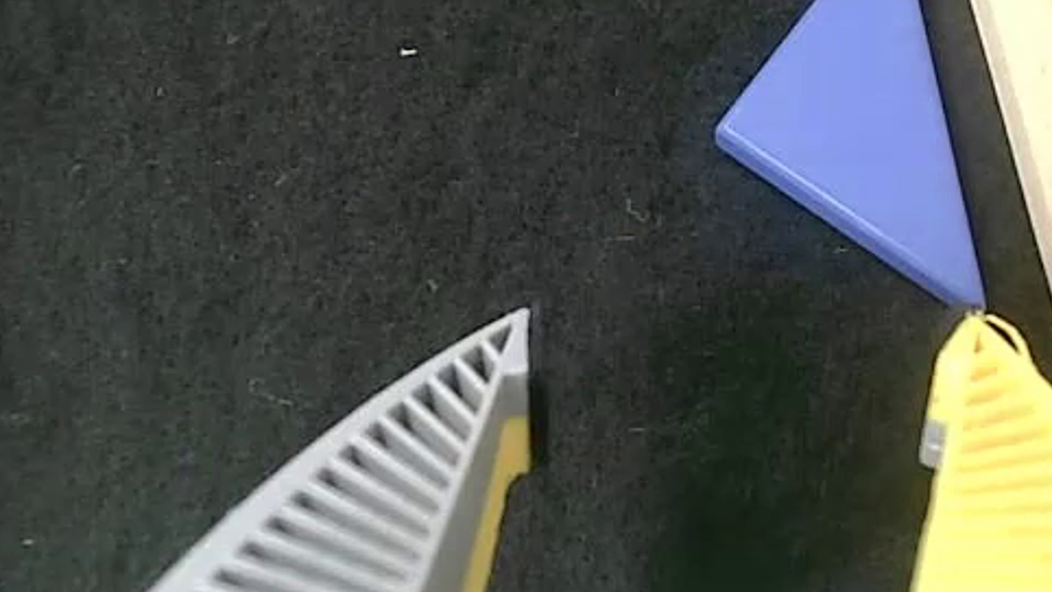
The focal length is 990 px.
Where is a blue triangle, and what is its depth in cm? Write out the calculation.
Position in the image: (858, 114)
Opposite edges: (726, 154), (943, 105)
Size in pixels = √((943 − 726)² + (154 − 105)²) = 222 px
Physical size ≈ 3.3 cm
Depth = focal length × physical size / size in pixels = 990 × 3.3 / 222 = 14.7 cm
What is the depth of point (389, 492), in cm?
10.0
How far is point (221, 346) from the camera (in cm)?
16.1
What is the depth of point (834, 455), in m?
0.142
